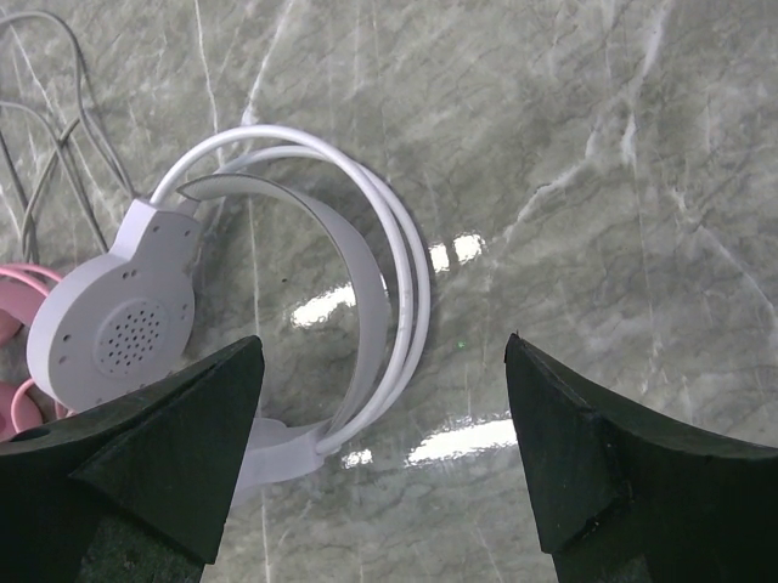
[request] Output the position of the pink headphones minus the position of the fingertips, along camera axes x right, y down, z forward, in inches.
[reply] (-10.6, -0.6, 7.8)
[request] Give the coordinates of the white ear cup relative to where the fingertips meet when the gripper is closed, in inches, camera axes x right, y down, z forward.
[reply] (-6.2, 0.3, 4.6)
